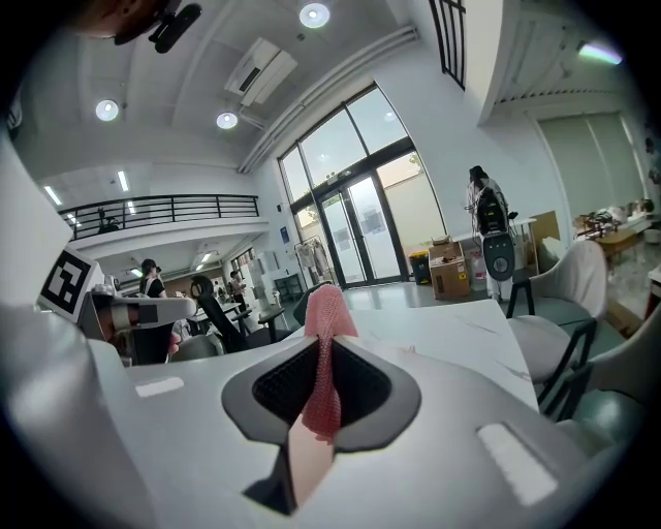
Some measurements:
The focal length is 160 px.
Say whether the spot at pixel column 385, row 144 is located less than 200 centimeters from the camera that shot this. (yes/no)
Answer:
no
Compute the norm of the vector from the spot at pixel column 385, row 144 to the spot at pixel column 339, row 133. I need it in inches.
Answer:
46.7 inches
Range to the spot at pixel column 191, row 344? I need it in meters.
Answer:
0.684 meters
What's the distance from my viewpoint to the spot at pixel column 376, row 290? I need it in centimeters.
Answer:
304.8 centimeters
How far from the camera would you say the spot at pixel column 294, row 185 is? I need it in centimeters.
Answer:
417.0 centimeters
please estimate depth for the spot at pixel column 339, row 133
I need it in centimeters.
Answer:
305.0 centimeters
